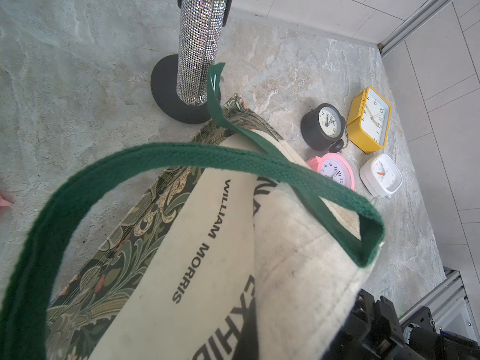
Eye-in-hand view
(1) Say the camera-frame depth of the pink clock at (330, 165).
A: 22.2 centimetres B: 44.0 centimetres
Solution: B: 44.0 centimetres
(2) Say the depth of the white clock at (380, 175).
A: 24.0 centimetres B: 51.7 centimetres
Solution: B: 51.7 centimetres
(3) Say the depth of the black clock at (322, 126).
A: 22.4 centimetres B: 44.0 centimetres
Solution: B: 44.0 centimetres
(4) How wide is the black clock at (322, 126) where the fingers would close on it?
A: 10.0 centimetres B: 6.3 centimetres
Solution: A: 10.0 centimetres
